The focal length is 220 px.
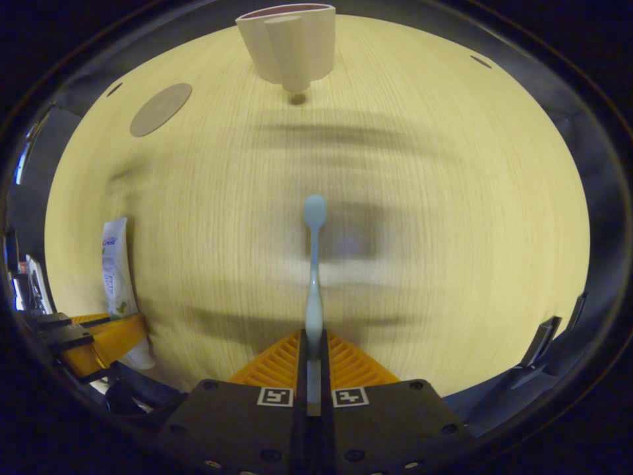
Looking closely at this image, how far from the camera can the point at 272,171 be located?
0.461 feet

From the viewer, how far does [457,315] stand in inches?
5.14

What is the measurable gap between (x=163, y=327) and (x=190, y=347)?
0.032 metres

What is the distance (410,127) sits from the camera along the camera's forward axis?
14.0 cm

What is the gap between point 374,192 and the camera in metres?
0.138

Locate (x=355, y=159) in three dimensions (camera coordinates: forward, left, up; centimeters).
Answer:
(14.0, -2.8, 6.3)

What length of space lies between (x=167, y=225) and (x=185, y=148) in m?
0.078

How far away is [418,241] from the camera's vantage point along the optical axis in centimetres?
13.5

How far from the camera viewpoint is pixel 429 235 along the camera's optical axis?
0.135m

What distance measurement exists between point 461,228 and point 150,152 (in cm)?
29.2

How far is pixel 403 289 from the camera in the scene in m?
0.134

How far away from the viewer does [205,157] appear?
14.3 cm

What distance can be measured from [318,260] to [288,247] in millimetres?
22

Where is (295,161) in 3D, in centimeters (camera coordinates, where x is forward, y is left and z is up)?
(14.1, 1.4, 6.1)

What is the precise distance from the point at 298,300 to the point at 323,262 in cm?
3.3

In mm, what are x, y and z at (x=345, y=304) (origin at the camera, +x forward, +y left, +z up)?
(134, -20, -51)

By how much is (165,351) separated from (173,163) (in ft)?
0.653

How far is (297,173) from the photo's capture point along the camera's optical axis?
14.0 cm
